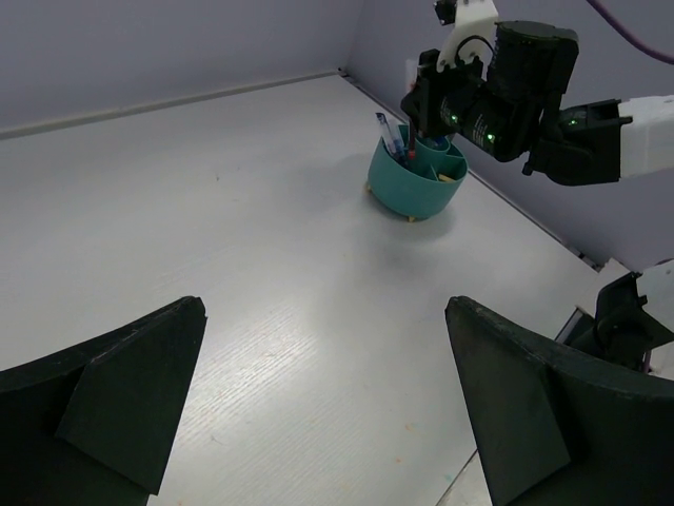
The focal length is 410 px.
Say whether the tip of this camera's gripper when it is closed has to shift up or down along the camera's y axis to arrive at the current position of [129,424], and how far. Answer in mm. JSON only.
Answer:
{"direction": "down", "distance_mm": 24}

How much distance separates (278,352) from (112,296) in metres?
0.19

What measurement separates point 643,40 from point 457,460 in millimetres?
663

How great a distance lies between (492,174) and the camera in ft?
2.86

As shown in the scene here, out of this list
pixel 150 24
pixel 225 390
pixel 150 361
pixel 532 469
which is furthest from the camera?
pixel 150 24

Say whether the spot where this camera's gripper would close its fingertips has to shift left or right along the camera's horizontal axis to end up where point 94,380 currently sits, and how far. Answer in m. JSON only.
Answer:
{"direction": "left", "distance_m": 0.046}

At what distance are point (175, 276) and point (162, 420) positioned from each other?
400 mm

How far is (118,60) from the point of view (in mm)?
630

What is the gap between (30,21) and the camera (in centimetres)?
52.3

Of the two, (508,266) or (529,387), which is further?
(508,266)

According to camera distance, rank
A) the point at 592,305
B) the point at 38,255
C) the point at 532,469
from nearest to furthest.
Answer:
the point at 532,469, the point at 38,255, the point at 592,305

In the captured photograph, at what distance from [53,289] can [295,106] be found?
1.797 ft

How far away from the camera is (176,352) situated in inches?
4.98

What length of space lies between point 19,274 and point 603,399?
1.760 ft

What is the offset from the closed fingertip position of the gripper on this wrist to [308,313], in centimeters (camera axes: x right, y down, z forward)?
(-3.4, 5.1, 35.8)

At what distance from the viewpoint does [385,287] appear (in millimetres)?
573

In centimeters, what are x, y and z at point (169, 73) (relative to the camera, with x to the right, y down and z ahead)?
(-29.5, -32.0, 70.4)

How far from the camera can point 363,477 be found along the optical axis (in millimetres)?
403

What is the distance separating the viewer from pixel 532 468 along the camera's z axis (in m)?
0.09

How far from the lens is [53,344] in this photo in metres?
0.40

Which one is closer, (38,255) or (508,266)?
(38,255)

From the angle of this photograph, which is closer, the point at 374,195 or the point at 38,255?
the point at 38,255

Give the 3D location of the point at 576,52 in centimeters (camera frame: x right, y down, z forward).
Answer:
(21.0, -18.4, 36.2)

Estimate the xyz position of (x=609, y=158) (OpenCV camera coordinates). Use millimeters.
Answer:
(258, -96, 391)

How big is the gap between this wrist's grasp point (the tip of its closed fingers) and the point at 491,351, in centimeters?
6.2

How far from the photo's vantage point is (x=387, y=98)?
0.98 meters

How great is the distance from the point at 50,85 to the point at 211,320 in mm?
436
